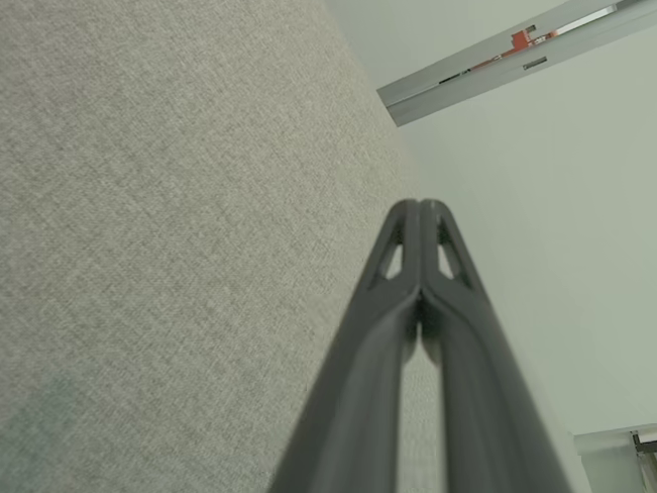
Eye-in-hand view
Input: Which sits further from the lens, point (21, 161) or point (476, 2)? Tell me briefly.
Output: Between point (476, 2) and point (21, 161), the more distant from the lens is point (476, 2).
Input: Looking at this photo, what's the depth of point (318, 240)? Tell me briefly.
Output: Point (318, 240) is at a depth of 0.266 m.
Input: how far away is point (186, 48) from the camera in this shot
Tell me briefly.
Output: Seen from the camera, point (186, 48) lies at a depth of 0.224 m.
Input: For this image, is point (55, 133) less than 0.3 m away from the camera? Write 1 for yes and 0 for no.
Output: 1
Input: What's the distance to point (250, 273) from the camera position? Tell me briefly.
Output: The distance between the lens and point (250, 273) is 0.221 m.
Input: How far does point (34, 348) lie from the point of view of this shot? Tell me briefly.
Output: From the viewpoint of this photo, point (34, 348) is 0.152 m away.
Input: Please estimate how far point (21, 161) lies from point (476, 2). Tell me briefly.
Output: Point (476, 2) lies at a distance from point (21, 161) of about 0.625 m.
